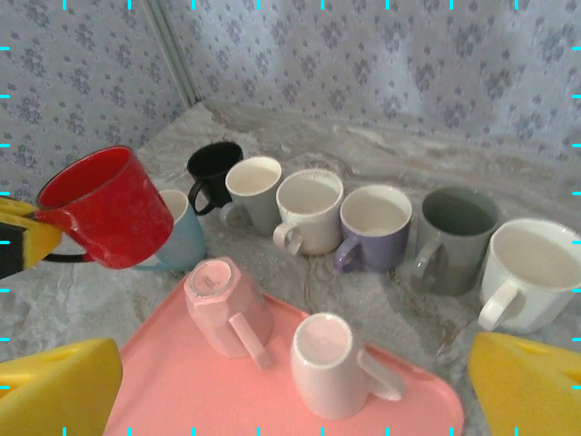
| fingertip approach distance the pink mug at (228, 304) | 217 mm. |
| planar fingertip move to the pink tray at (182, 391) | 126 mm left, then 282 mm down. |
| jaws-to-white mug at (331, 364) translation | 33 mm right, then 166 mm down, then 147 mm forward. |
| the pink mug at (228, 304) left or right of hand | Left. |
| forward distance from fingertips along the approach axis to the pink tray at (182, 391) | 213 mm. |
